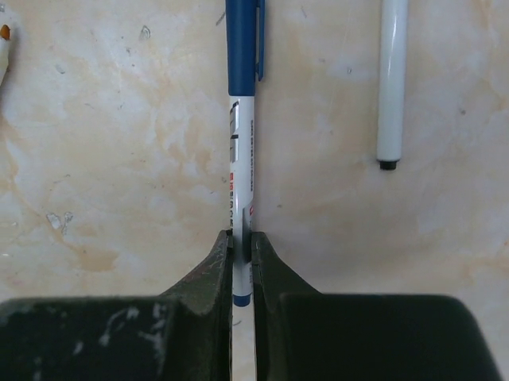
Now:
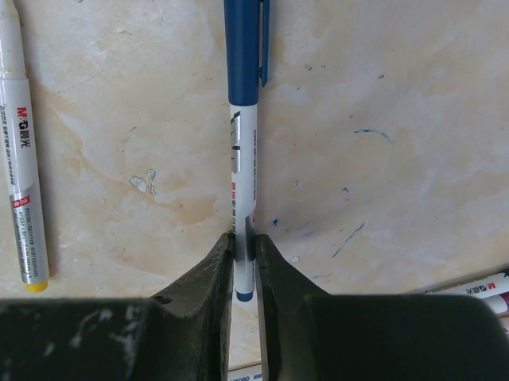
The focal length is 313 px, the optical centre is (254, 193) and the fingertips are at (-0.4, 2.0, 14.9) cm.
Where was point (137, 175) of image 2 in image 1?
[56, 213]
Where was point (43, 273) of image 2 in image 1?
out of view
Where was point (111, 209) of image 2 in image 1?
[20, 233]
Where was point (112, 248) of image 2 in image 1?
[4, 269]
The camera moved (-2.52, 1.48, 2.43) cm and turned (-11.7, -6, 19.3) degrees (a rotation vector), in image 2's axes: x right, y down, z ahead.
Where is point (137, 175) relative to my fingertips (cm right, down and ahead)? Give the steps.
Match in image 1: (56, 213)
Lens distortion: small
Corrected for the turn = (56, 213) rotated by (11.7, 6, -19.3) degrees = (107, 206)
Disparity in y = 206 - 175 = 31 px
Pixels from centre = 206 - 193 = 13 px
Depth = (focal length · move down - pixels from centre · move ahead) / disparity = (313 · 1.48 - 13 · 2.43) / 31 = (463.24 - 31.59) / 31 = 431.65 / 31 = 13.9 cm
Right of the camera = (x - centre x) · depth / focal length = (137 - 254) · 13.9 / 313 = -5.2 cm
Down from the camera = (y - centre y) · depth / focal length = (175 - 193) · 13.9 / 313 = -0.8 cm
From the fingertips = (right, down, depth) - fingertips = (-5.2, -0.8, 13.9) - (-0.4, 2.0, 14.9) = (-4.8, -2.8, -1.0) cm
Between the fingers? no
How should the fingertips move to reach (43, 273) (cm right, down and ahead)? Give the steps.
Match in image 1: out of view, so can't triangulate
Depth ≈ 14.6 cm
Right of the camera ≈ -10.0 cm
Down from the camera ≈ 3.8 cm
From the fingertips = (right, down, depth) - fingertips = (-10.0, 3.8, 14.6) - (-0.4, 2.0, 14.9) = (-9.6, 1.8, -0.3) cm
Between the fingers? no
